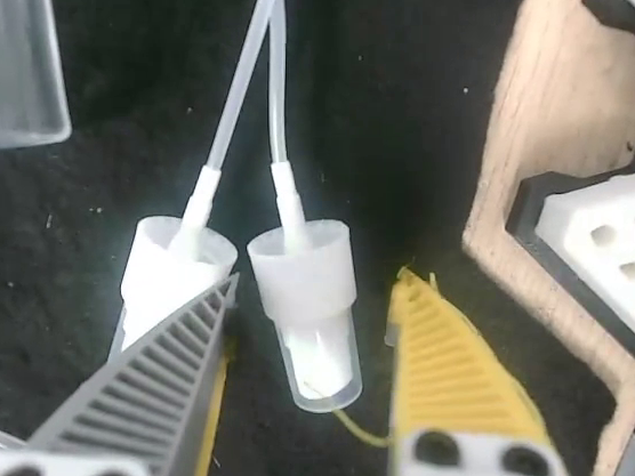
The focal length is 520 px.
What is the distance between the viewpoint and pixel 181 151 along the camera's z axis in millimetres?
134

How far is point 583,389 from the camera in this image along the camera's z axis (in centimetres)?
14.6

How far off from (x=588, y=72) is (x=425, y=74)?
0.132 feet

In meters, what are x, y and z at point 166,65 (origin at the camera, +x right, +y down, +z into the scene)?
(-0.039, -0.044, 0.131)

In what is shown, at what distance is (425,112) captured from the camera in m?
0.133

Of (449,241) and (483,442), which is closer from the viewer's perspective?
(483,442)

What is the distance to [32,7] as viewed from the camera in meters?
0.124

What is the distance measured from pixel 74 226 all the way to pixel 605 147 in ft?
0.460

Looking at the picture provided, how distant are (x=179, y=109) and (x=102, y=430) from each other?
0.081 metres

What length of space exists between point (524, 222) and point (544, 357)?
0.127 feet

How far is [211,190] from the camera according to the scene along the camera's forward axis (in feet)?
0.412

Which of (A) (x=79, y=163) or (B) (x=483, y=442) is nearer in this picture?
(B) (x=483, y=442)

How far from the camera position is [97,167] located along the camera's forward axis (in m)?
0.136

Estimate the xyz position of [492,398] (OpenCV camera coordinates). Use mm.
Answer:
(30, 27, 91)

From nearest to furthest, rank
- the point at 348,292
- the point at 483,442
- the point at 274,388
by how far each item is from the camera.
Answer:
the point at 483,442
the point at 348,292
the point at 274,388

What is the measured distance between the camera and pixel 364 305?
143 mm

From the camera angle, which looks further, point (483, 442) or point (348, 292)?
point (348, 292)

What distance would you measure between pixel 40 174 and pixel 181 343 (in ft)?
0.223

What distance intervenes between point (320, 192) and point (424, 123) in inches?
1.25

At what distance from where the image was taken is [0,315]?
143 mm

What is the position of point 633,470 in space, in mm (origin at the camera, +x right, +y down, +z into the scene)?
(88, 65, 150)

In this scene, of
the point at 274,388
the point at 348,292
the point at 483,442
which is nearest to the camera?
the point at 483,442

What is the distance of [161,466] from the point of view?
7.9cm
